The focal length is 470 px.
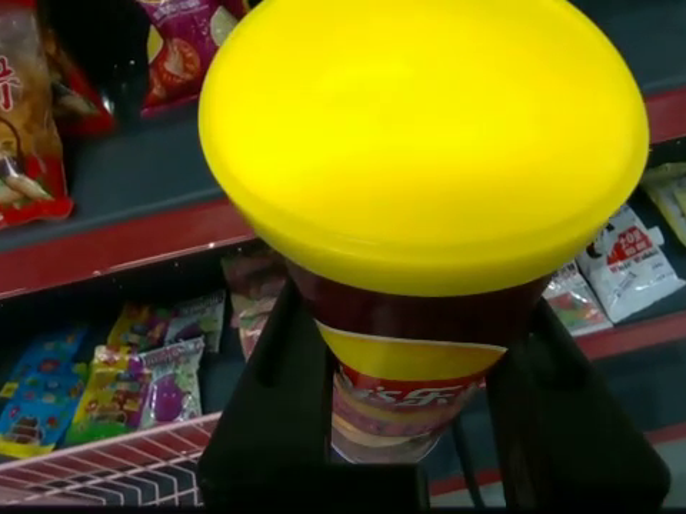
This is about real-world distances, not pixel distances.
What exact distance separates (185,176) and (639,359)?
3.491ft

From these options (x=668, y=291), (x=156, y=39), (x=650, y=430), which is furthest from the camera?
(x=650, y=430)

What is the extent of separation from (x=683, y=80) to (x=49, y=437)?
94.9 cm

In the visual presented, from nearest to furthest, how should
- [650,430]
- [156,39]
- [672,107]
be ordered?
[672,107] < [156,39] < [650,430]

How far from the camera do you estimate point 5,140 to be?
1.399 feet

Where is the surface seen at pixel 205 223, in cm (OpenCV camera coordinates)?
(-11.6, -2.8, 39.9)

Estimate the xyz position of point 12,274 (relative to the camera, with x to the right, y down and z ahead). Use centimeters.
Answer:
(-29.4, 1.6, 42.6)

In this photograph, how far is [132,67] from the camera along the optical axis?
22.16 inches

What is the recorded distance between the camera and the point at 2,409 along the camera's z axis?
32.09 inches

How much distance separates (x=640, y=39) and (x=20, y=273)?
0.606 meters

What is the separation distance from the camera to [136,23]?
1.839ft

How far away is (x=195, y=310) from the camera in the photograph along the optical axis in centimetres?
84.4

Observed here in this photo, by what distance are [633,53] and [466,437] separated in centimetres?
81.7

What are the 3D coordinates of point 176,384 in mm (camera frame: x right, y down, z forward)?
(-257, 201, 730)

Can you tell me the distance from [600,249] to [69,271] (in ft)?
2.335

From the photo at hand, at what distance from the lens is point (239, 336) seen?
78.7 cm

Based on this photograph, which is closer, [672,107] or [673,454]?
[672,107]

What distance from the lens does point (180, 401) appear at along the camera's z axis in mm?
714

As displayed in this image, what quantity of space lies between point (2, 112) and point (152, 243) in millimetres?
189

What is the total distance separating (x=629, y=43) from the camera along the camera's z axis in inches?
16.39

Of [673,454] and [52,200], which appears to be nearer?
[52,200]

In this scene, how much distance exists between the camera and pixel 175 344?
77.3 centimetres

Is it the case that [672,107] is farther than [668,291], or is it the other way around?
[668,291]
